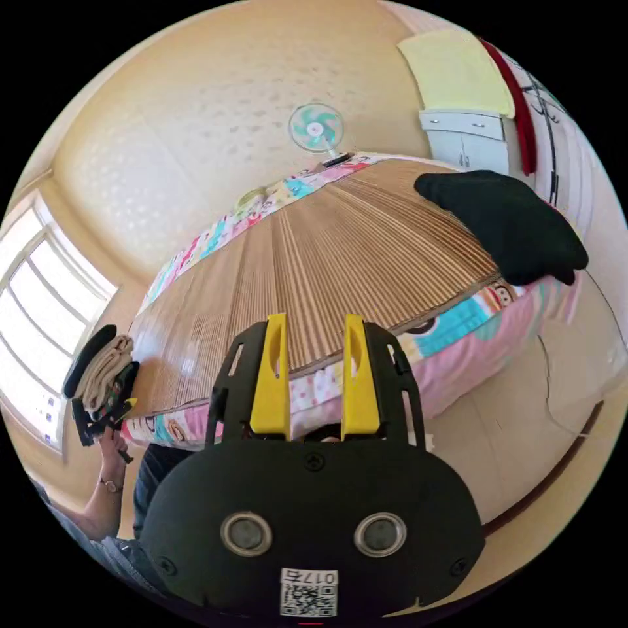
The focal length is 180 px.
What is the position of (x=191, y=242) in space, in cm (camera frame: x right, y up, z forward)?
(-117.0, 74.8, 142.7)

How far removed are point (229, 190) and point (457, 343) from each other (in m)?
1.776

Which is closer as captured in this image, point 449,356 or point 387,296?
point 449,356

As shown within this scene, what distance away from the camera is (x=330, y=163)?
100.2 cm

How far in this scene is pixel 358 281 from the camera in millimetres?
320

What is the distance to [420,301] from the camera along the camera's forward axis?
245 mm

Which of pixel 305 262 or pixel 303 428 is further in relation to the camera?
pixel 305 262

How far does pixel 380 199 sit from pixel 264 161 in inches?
50.85

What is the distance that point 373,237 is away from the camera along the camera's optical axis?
376 mm

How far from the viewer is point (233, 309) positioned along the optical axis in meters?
0.451

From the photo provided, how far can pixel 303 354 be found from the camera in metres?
0.287

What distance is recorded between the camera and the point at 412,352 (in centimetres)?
21.6

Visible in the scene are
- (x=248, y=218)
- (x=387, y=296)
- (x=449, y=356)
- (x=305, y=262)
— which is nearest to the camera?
(x=449, y=356)

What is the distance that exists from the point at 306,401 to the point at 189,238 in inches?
74.40

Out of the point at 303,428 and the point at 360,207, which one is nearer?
the point at 303,428

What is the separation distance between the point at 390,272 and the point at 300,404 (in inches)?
10.32

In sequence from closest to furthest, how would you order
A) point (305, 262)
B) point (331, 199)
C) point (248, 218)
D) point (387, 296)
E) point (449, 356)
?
point (449, 356), point (387, 296), point (305, 262), point (331, 199), point (248, 218)

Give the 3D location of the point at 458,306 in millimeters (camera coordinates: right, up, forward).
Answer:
(207, 21, 214)

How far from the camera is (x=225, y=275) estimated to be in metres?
0.600

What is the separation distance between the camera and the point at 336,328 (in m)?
0.288

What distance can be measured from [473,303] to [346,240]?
0.304 meters

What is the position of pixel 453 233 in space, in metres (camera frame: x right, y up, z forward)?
(0.283, 0.177, 0.280)

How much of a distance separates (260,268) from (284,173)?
1.304m
